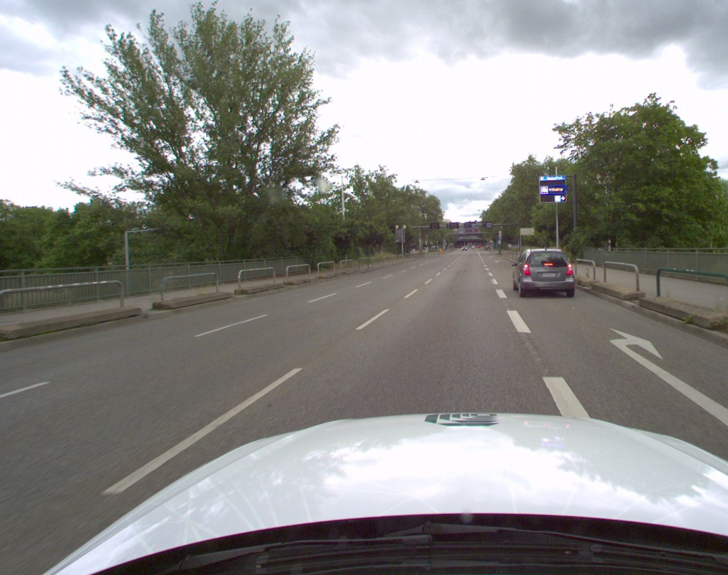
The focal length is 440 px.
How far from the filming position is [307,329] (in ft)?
30.8

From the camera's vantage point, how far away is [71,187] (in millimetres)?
26911

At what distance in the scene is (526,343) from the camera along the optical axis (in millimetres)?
6791

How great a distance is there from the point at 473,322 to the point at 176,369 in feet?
17.5

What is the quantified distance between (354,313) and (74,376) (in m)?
5.89

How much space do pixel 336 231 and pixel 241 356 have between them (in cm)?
2805

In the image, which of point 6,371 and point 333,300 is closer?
point 6,371

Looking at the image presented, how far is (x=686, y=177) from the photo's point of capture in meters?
26.8

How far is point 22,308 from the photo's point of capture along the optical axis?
15452 mm

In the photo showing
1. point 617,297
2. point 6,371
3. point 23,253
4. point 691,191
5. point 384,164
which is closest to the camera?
point 6,371

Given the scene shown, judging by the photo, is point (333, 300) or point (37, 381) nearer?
point (37, 381)

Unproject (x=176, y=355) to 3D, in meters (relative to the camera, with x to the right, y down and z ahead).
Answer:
(-2.81, 1.02, 7.76)

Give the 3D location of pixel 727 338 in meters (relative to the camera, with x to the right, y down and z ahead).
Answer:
(5.62, 0.83, 5.94)

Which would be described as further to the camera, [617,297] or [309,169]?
[309,169]

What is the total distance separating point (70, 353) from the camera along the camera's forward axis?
8862 millimetres

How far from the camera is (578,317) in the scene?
9159 mm

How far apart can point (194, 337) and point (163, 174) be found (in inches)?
965

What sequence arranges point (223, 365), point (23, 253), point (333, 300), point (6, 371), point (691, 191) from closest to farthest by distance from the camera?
1. point (223, 365)
2. point (6, 371)
3. point (333, 300)
4. point (691, 191)
5. point (23, 253)

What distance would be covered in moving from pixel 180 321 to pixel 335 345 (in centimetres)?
626

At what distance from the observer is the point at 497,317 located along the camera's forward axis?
31.5 ft

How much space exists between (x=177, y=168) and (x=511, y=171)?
60098 millimetres

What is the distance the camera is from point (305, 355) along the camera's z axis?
690 cm

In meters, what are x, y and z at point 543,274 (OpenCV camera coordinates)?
(5.33, -0.34, 12.29)
